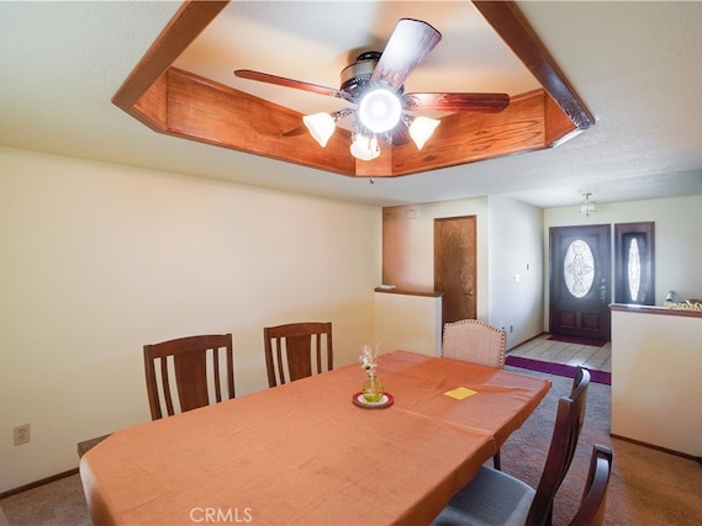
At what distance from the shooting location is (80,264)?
2421mm

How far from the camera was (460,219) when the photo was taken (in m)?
4.40

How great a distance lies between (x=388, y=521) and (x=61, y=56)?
5.87 ft

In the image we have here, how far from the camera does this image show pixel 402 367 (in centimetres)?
219

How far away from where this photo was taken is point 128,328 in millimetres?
2626

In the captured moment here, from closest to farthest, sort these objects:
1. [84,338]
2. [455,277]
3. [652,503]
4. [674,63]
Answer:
1. [674,63]
2. [652,503]
3. [84,338]
4. [455,277]

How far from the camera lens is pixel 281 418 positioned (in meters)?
1.51

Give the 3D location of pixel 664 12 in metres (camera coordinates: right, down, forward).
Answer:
(0.91, -0.73, 0.99)

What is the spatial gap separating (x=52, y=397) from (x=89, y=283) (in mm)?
767

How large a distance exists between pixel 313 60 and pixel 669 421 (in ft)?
11.3

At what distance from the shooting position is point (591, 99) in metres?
1.56

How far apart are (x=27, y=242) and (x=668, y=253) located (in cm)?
724

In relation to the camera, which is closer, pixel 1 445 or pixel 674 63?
pixel 674 63

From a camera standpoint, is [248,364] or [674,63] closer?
[674,63]

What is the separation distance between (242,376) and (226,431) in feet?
6.52

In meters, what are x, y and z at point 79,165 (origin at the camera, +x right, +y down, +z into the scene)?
(-1.86, -0.67, 2.41)

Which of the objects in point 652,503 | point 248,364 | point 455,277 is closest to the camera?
point 652,503

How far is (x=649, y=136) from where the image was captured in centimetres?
205

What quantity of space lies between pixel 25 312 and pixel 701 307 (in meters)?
5.17

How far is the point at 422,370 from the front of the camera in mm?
2125

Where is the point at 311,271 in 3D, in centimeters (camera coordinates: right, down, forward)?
(-44, 10, 388)

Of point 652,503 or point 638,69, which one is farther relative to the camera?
point 652,503

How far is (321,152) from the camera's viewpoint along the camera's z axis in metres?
2.59
